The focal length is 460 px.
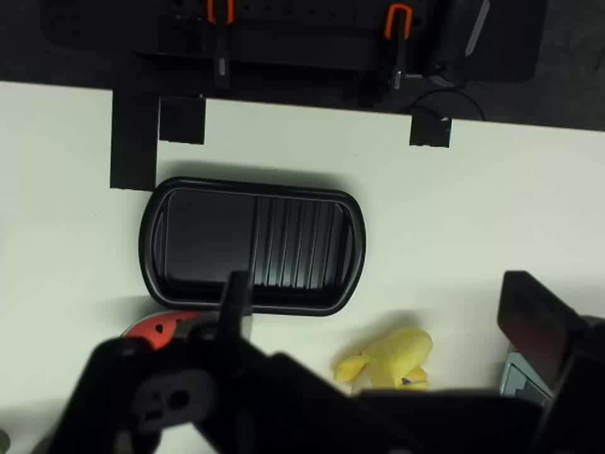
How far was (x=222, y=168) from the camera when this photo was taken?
1.764 feet

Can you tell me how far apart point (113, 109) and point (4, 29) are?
84.0 centimetres

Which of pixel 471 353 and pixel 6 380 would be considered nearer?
pixel 6 380

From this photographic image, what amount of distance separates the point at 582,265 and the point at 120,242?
1.948 feet

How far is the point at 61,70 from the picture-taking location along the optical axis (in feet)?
3.65

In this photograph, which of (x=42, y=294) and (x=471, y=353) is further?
(x=471, y=353)

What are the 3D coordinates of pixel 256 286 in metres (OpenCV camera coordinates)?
(-0.057, 0.073, 0.562)

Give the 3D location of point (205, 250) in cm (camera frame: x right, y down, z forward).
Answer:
(-11.5, 2.8, 54.3)

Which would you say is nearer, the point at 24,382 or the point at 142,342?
the point at 142,342

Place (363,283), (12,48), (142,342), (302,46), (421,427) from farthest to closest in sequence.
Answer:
(12,48), (363,283), (302,46), (142,342), (421,427)

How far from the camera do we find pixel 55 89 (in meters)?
0.49

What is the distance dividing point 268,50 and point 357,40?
0.10m

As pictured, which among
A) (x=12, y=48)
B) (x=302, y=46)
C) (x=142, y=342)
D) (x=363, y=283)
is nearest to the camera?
(x=142, y=342)

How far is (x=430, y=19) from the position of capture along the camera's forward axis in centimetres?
52.1

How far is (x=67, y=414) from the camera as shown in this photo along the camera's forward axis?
3.44 inches

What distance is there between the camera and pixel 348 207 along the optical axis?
0.55 meters

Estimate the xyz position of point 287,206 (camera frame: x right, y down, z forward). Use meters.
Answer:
(-0.018, -0.024, 0.545)

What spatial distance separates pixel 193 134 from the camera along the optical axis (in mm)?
525

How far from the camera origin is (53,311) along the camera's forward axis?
53.7 cm

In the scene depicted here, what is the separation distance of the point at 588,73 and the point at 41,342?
1435mm

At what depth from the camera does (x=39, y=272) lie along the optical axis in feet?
1.73

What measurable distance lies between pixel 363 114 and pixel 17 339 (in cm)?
49.0

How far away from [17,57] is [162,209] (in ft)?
2.90
